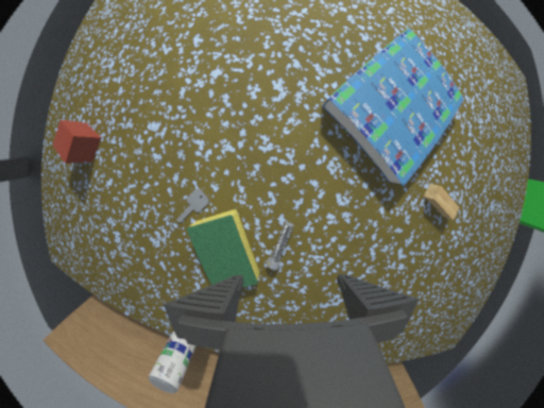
The sponge near (223, 249) appears at a camera distance of 24.3 centimeters.
The real-world distance between the block near (441, 201) and the sponge near (223, 249) is approximately 32.6 centimeters.
From where the picture was taken, the block near (441, 201) is about 22.8 centimeters away.
